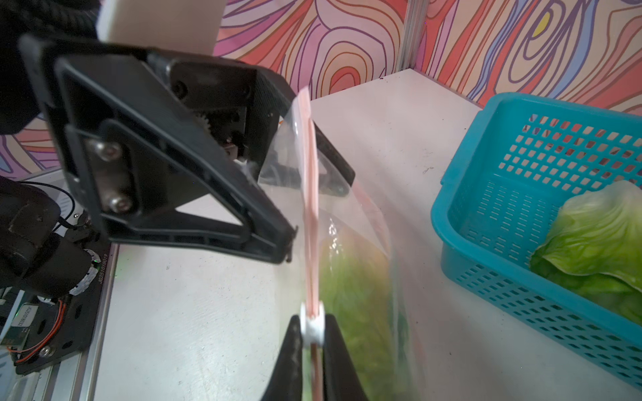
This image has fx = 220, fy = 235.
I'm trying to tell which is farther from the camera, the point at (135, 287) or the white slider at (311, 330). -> The point at (135, 287)
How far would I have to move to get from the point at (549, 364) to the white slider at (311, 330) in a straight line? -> Roughly 0.284 meters
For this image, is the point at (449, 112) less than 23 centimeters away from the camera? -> Nope
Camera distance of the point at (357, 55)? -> Roughly 0.595 meters
